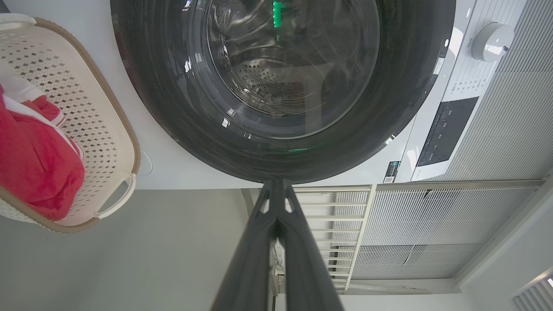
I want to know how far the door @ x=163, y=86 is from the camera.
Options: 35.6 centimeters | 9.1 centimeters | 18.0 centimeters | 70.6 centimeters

35.6 centimeters

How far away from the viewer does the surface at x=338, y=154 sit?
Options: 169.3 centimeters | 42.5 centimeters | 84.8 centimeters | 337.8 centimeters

42.5 centimeters

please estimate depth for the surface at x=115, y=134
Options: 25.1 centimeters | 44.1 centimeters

44.1 centimeters

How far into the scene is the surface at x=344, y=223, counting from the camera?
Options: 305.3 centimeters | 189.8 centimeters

189.8 centimeters

